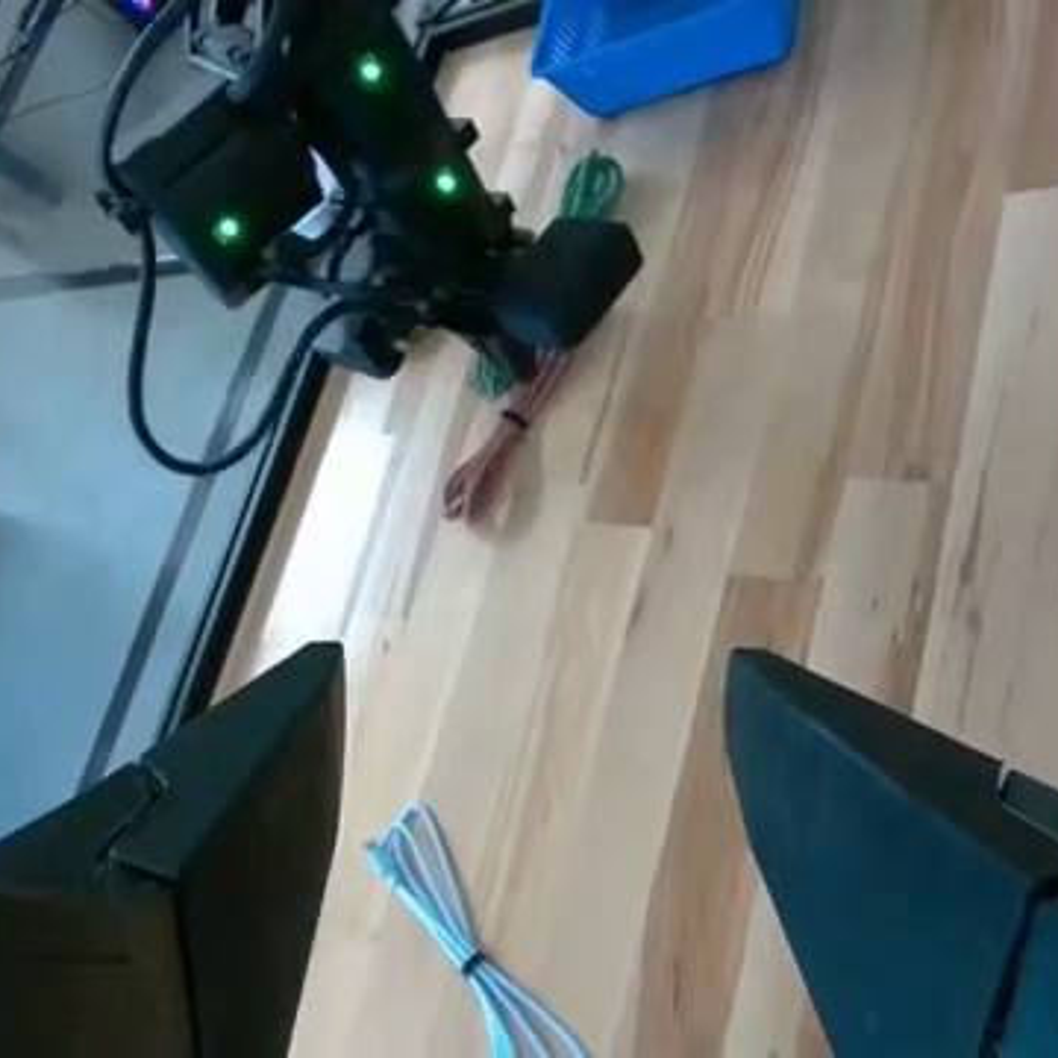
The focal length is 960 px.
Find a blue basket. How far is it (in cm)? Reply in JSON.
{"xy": [624, 48], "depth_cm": 54.8}
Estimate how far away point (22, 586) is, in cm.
268.2
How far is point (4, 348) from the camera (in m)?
3.350
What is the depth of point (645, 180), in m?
0.572
